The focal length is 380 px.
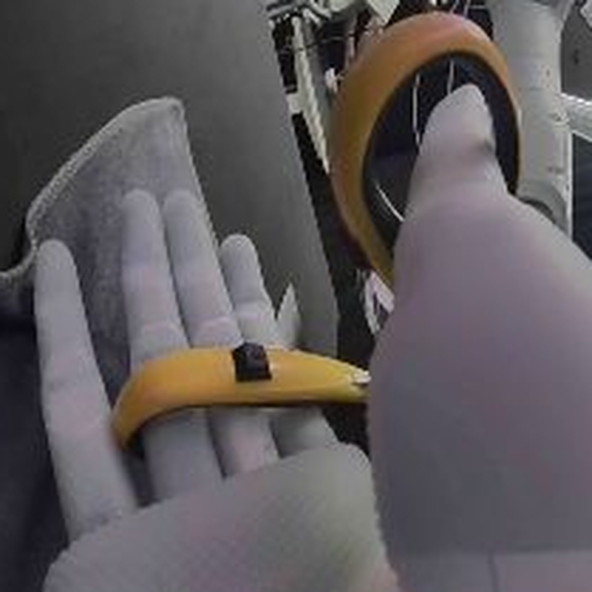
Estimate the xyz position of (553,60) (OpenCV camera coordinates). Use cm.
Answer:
(27.3, -20.5, 31.7)

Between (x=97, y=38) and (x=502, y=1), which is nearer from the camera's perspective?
(x=97, y=38)

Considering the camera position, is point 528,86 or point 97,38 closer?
point 97,38

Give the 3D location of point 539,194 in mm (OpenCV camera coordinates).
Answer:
(222, -75, 297)

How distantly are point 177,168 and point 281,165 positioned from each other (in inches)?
12.25

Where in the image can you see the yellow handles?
(423, 126)

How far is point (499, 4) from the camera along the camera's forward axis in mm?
336

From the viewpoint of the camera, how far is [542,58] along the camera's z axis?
315 millimetres

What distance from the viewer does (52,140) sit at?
160mm

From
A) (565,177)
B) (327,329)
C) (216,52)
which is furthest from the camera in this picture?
(327,329)

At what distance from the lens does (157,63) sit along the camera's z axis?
0.854 ft

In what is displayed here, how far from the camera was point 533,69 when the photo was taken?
31.5 cm

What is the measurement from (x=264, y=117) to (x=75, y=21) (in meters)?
0.35

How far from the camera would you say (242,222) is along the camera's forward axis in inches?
15.08

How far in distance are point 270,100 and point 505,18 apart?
34.3 cm

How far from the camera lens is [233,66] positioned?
0.41 metres

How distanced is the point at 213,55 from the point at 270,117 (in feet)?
0.60

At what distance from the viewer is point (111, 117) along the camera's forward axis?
20.7 centimetres
